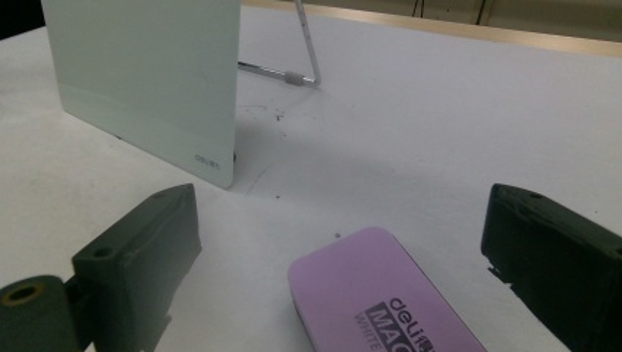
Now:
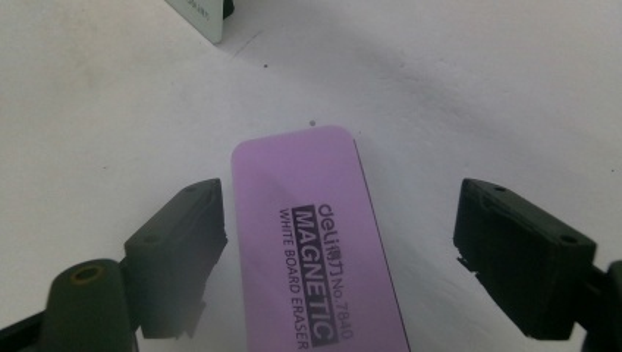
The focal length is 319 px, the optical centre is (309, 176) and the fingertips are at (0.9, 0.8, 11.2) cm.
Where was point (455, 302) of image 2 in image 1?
out of view
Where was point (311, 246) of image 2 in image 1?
[399, 344]
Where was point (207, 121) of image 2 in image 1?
[237, 256]
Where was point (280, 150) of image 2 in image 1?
[332, 259]
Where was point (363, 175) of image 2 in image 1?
[413, 261]
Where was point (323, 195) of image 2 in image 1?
[387, 291]
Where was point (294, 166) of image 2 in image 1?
[350, 271]
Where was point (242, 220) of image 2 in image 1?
[323, 337]
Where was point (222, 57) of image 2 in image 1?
[235, 198]
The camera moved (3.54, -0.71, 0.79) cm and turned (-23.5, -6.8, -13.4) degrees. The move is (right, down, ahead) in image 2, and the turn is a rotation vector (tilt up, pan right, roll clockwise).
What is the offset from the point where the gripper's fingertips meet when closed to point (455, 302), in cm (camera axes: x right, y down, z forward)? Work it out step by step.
Match in image 1: out of view, so can't triangulate
Estimated depth ≈ 13.2 cm
Right of the camera = (x − centre x) × depth ÷ focal length = (455 − 309) × 13.2 ÷ 319 = 6.0 cm
Down from the camera = (y − centre y) × depth ÷ focal length = (302 − 176) × 13.2 ÷ 319 = 5.2 cm
From the fingertips = (right, down, depth) − fingertips = (6.0, 5.2, 13.2) − (0.9, 0.8, 11.2) = (5.1, 4.4, 2.0) cm
Between the fingers? no
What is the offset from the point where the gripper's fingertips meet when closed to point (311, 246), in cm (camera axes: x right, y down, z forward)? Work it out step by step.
Match in image 1: (399, 344)
Lens distortion: small
Corrected for the turn = (399, 344) rotated by (23.5, 6.8, 13.4) degrees = (404, 222)
Shift in x = 404 − 311 = 93 px
Pixels from centre = 404 − 309 = 95 px
Depth = (focal length × move right − pixels from centre × move ahead) ÷ shift = (319 × 3.54 − 95 × 0.79) ÷ 93 = (1129.26 − 75.05) ÷ 93 = 1054.21 ÷ 93 = 11.3 cm
Right of the camera = (x − centre x) × depth ÷ focal length = (311 − 309) × 11.3 ÷ 319 = 0.1 cm
Down from the camera = (y − centre y) × depth ÷ focal length = (246 − 176) × 11.3 ÷ 319 = 2.5 cm
From the fingertips = (right, down, depth) − fingertips = (0.1, 2.5, 11.3) − (0.9, 0.8, 11.2) = (-0.8, 1.7, 0.1) cm
Between the fingers? maybe
